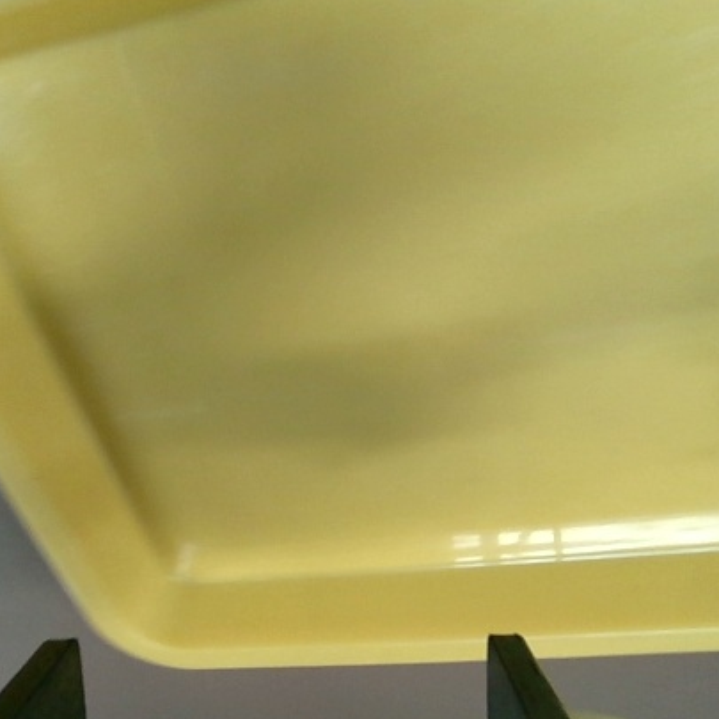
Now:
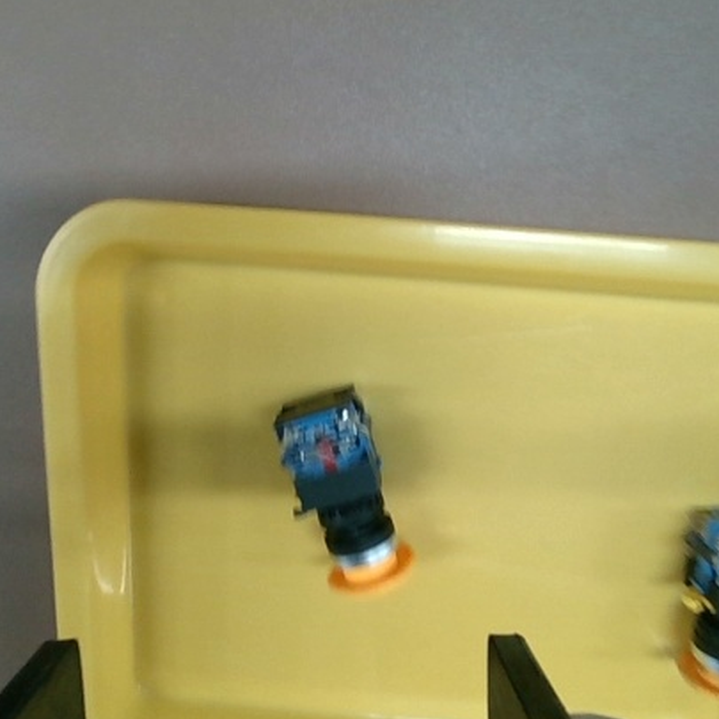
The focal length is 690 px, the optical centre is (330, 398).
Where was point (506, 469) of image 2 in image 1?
[526, 239]
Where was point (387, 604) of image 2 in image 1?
[413, 444]
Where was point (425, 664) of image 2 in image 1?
[479, 502]
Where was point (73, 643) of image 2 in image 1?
on the gripper
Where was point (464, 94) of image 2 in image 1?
out of view
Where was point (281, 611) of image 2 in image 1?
[289, 475]
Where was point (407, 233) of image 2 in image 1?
out of view
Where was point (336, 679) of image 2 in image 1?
[379, 533]
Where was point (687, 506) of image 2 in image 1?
out of view
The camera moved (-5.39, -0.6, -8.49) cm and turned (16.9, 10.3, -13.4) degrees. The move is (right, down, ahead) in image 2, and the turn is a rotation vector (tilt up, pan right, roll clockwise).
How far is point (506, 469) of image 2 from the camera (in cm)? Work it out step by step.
Match in image 1: (526, 239)
Lens distortion: small
With the camera's turn undone = (526, 239) rotated by (-16.9, -10.3, 13.4) degrees = (402, 479)
Disparity in x = 402 - 506 = -104 px
Pixels from centre = 402 - 330 = 72 px
Depth = (focal length × move right - pixels from centre × move ahead) / disparity = (690 × (-5.39) - 72 × (-8.49)) / (-104) = (-3719.1 - (-611.28)) / (-104) = -3107.82 / (-104) = 29.9 cm
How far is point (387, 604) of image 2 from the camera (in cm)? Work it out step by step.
Match in image 1: (413, 444)
Lens distortion: small
With the camera's turn undone = (413, 444) rotated by (-16.9, -10.3, 13.4) degrees = (251, 662)
Disparity in x = 251 - 387 = -136 px
Pixels from centre = 251 - 330 = -79 px
Depth = (focal length × move right - pixels from centre × move ahead) / disparity = (690 × (-5.39) - (-79) × (-8.49)) / (-136) = (-3719.1 - 670.71) / (-136) = -4389.81 / (-136) = 32.3 cm
